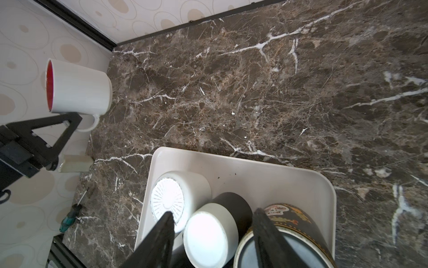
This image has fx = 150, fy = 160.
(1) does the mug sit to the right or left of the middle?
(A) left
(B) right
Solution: (A)
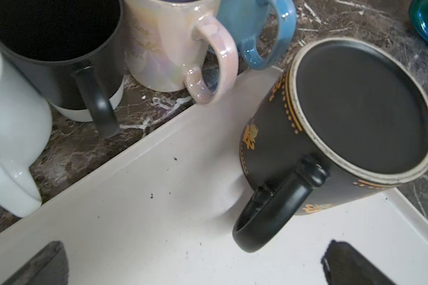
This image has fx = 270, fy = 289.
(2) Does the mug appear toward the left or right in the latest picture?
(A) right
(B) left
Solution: (A)
